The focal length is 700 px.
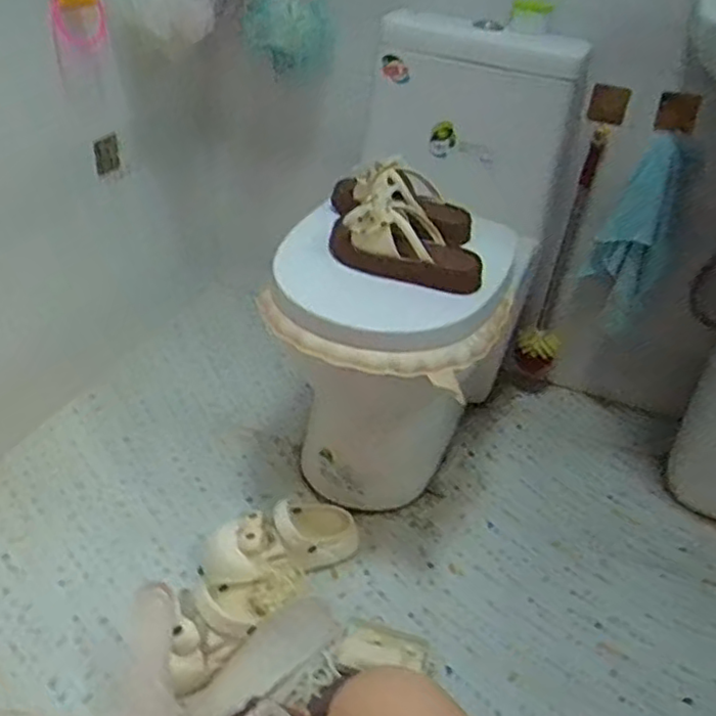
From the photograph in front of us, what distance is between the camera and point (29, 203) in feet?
4.040

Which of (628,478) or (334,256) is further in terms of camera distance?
(628,478)

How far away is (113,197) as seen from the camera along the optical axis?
4.284 feet

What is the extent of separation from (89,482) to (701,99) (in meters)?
1.193

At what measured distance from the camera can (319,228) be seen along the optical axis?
110.5 centimetres

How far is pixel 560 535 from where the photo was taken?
1180 millimetres

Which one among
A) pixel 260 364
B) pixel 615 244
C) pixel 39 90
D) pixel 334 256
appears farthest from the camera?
pixel 260 364

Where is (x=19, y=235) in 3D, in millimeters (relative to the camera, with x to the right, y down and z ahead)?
(-598, -216, 1243)

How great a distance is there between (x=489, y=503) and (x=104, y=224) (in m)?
0.873

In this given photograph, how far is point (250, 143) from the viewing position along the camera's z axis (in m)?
1.407

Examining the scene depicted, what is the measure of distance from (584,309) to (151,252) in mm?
881

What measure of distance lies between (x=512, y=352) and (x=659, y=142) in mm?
484

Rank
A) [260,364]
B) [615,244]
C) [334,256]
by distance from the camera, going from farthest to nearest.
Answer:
[260,364] > [615,244] > [334,256]

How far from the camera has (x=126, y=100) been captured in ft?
3.993

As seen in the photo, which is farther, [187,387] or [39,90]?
[187,387]

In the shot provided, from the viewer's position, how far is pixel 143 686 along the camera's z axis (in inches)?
34.59

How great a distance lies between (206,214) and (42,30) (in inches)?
17.51

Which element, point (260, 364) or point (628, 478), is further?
point (260, 364)

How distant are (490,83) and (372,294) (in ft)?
1.329

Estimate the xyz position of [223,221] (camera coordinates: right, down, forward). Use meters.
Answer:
(-0.280, -0.285, 1.462)

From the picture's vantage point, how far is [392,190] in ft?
3.463

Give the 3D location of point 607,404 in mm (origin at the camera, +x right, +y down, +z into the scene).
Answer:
(514, 96, 1442)

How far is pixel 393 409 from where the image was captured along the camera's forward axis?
1.174 m
